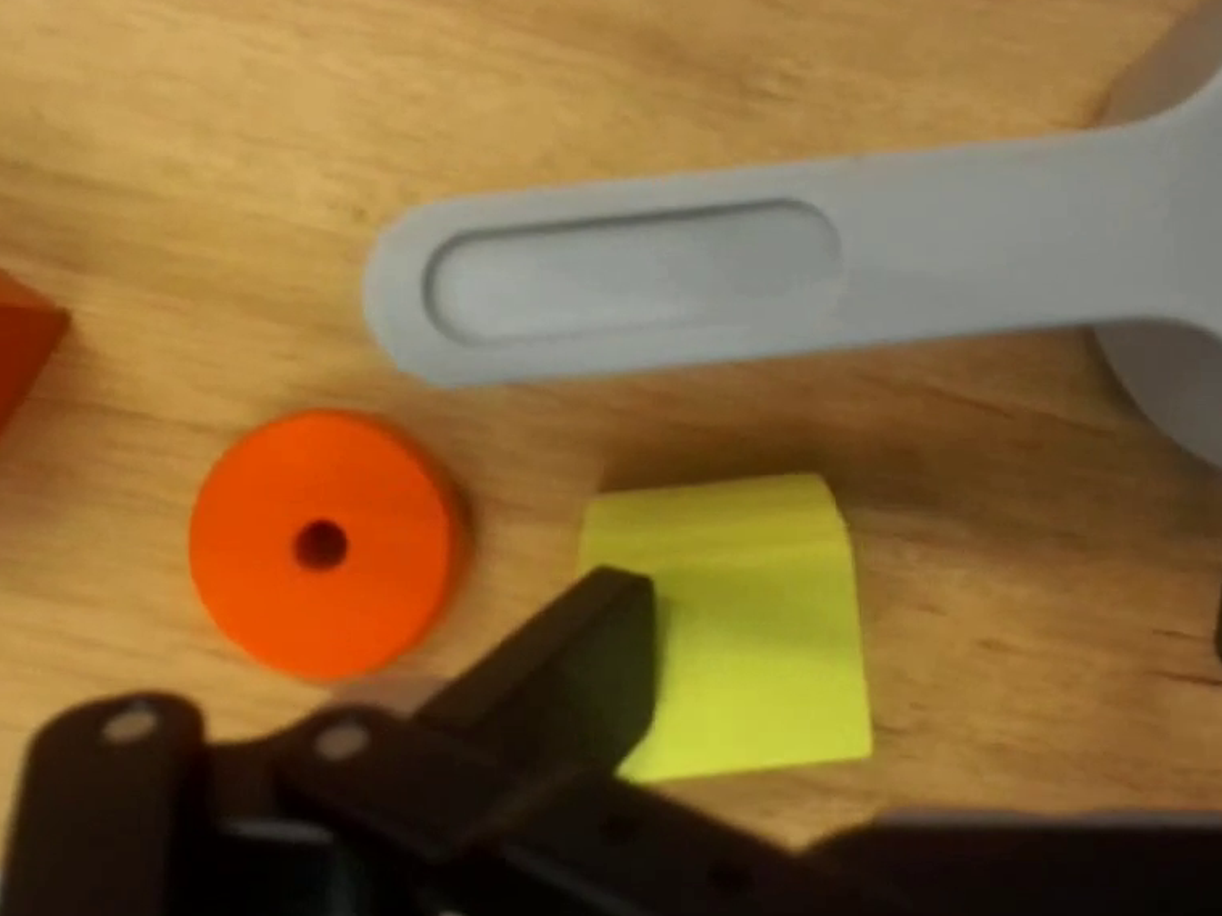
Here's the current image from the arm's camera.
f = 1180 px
### If the orange disc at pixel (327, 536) were pushed directly toward the centre of the photo, which way would it move in the image, right or left?
Right.

### Starting from the centre of the picture, which direction leads toward the orange disc, left or right?
Left.

